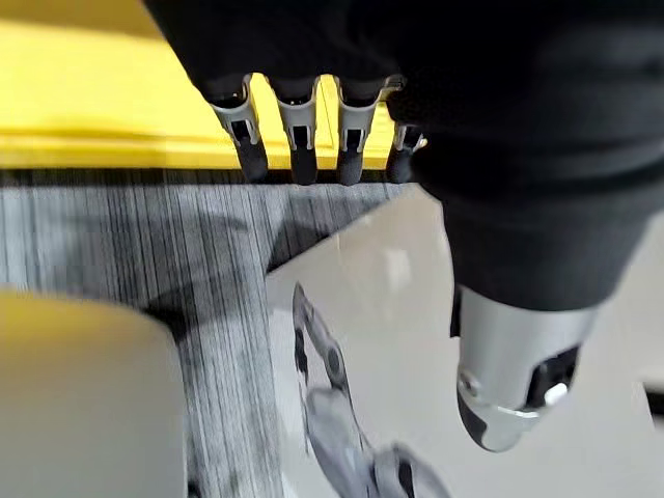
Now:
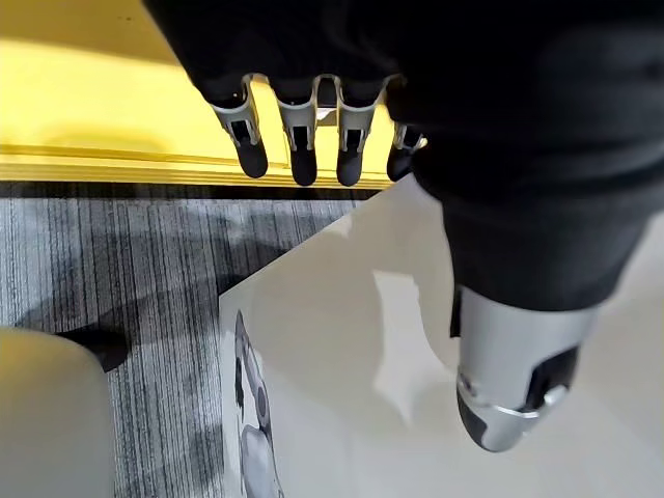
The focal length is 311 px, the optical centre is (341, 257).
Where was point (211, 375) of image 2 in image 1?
[261, 351]
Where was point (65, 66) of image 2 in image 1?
[130, 56]
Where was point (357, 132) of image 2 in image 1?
on the gripper
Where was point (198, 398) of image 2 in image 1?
[251, 373]
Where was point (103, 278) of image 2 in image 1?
[160, 261]
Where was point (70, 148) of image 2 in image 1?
[139, 133]
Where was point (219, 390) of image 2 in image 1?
[270, 365]
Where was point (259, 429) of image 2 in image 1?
[332, 386]
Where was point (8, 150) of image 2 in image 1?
[84, 136]
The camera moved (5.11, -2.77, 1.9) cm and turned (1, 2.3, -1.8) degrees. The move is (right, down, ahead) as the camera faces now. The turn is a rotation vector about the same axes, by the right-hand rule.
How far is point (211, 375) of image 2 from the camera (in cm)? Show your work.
Match in image 1: (261, 351)
Lens distortion: small
Without the rotation = (261, 351) rotated by (-1, -2.3, 1.8) degrees = (244, 355)
Disparity in x = 244 − 211 = 33 px
Pixels from centre = 244 − 341 = -97 px
Depth = (focal length × move right − pixels from centre × move ahead) / disparity = (311 × 5.11 − (-97) × 1.9) / 33 = (1589.21 − (-184.3)) / 33 = 1773.51 / 33 = 53.7 cm
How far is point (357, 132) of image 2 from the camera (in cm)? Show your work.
Match in image 1: it moves with the camera, so can't triangulate
Estimated depth ≈ 14.3 cm
